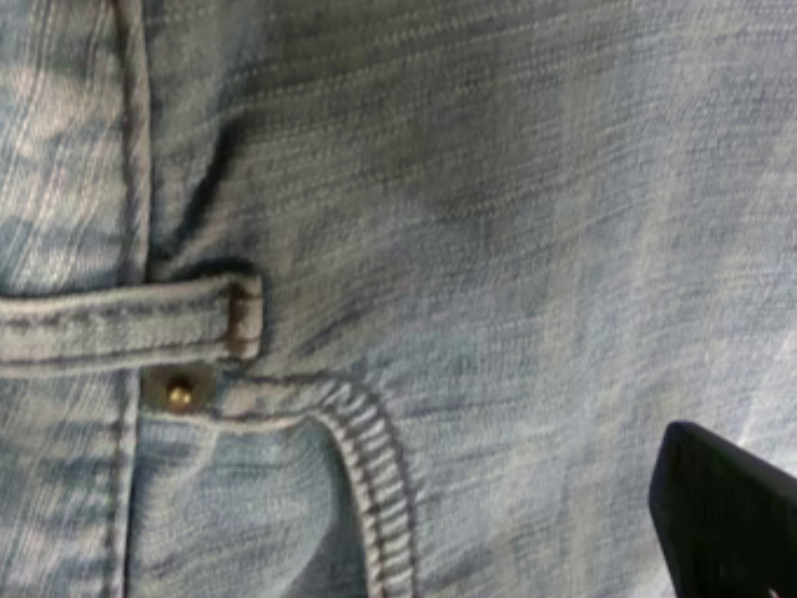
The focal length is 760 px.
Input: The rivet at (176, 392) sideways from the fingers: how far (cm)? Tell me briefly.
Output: Looks like 1.6 centimetres left.
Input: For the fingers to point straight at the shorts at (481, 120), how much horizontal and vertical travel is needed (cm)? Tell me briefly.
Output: 2.8 centimetres right and 3.4 centimetres up, roughly.
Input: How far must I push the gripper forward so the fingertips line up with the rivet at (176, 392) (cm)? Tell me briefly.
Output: 1.8 centimetres along the approach axis.
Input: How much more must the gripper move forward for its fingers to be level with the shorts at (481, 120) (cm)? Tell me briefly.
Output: About 3.0 centimetres, forward only.
